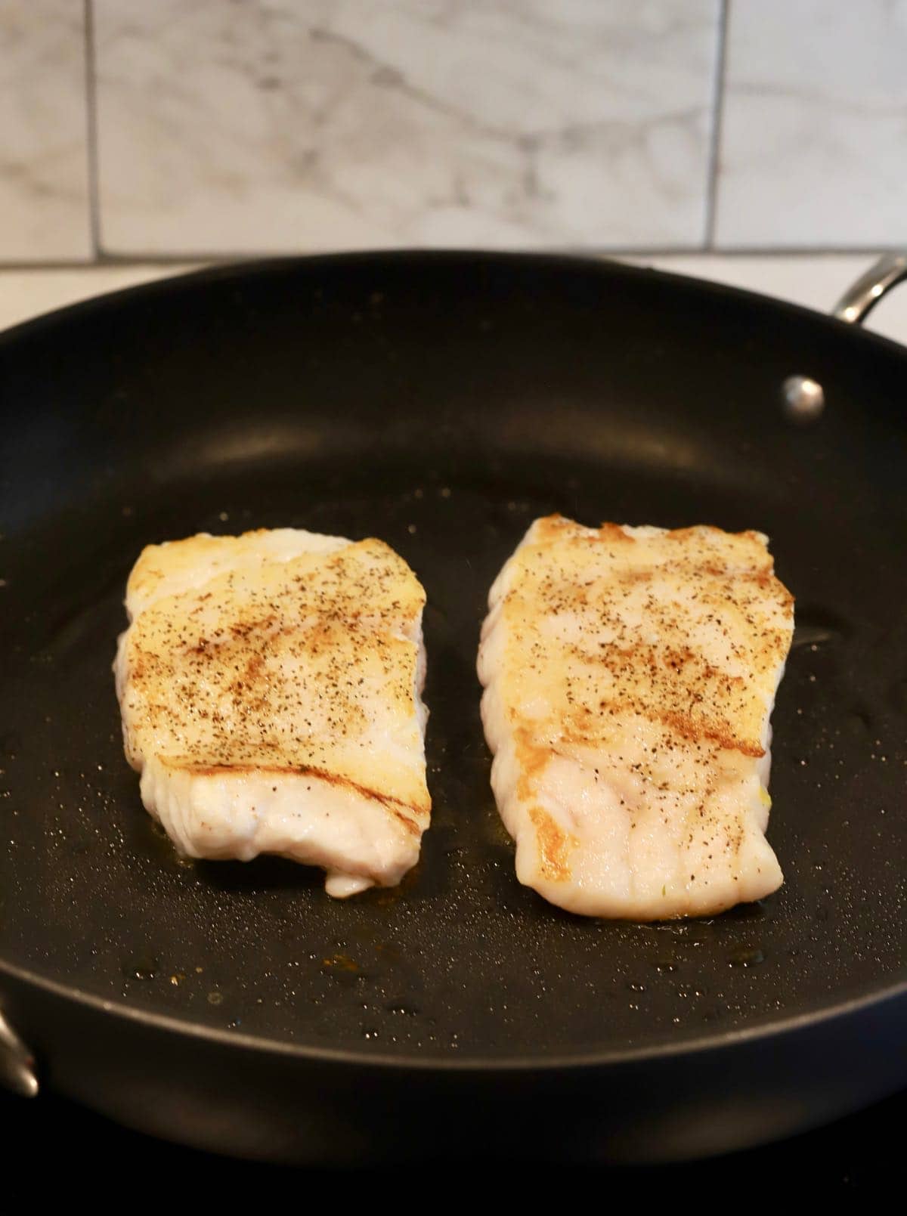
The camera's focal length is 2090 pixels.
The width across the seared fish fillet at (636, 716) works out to 77 millimetres.
